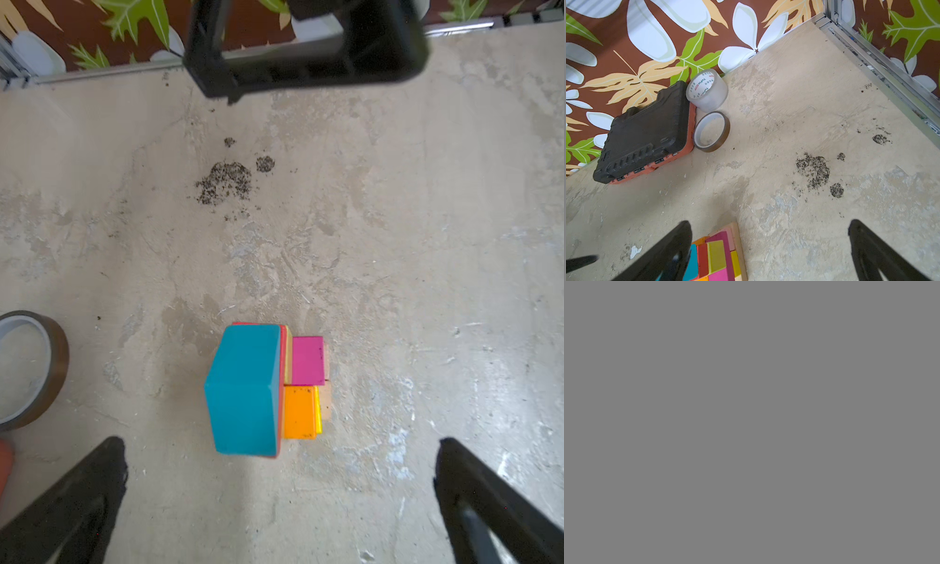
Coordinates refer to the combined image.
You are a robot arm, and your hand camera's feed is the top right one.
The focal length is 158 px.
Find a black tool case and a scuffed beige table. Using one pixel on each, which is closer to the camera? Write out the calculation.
Black tool case: at (647, 133), depth ≈ 36.6 cm
Scuffed beige table: at (787, 109), depth ≈ 31.9 cm
Compare the depths: 31.9 < 36.6
Closer: scuffed beige table
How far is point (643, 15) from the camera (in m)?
0.333
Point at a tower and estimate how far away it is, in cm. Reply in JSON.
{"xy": [718, 258], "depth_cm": 19.6}
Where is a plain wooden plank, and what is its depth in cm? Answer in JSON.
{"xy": [739, 248], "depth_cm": 23.9}
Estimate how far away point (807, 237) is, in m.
0.219
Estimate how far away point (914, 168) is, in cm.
20.6
